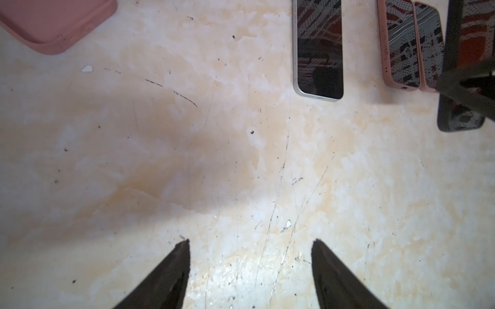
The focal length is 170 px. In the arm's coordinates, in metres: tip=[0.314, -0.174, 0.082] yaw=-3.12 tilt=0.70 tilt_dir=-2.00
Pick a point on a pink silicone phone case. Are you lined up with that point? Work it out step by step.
Pink silicone phone case: at (49, 24)
Spot straight below the gripper: (221, 223)
Error right in the picture ~ -0.135 m
Error up in the picture ~ 0.145 m
Picture right, in the arm's axes = (cos(yaw), sin(yaw)) = (cos(-3.12), sin(-3.12)) = (-1.000, -0.022)
Picture up, in the arm's axes = (-sin(yaw), cos(yaw)) = (0.022, -1.000)
Move = error right * picture right + error up * picture up = -0.135 * (-1.000, -0.022) + 0.145 * (0.022, -1.000) = (0.138, -0.142) m
New position = tip + move = (0.314, -0.174) + (0.138, -0.142) = (0.452, -0.316) m
Distance to move = sqrt(0.138**2 + (-0.142)**2) = 0.198 m
Lined up (within 0.02 m)? 0.198 >= 0.02, so no
